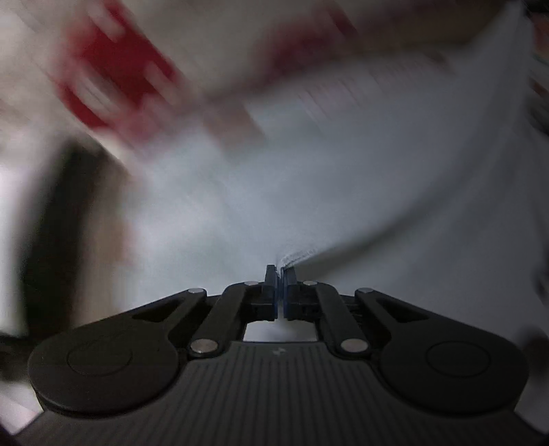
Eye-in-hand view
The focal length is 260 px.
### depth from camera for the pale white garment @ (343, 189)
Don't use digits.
twenty-seven centimetres

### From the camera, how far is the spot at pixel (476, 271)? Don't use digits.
eighteen centimetres

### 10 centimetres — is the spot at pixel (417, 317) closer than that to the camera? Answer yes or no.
yes

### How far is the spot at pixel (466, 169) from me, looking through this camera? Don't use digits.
twenty-four centimetres

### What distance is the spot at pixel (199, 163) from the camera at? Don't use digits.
thirty-seven centimetres

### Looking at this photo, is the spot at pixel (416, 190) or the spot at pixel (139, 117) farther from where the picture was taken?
the spot at pixel (139, 117)

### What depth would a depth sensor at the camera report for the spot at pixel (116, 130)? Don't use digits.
thirty-nine centimetres

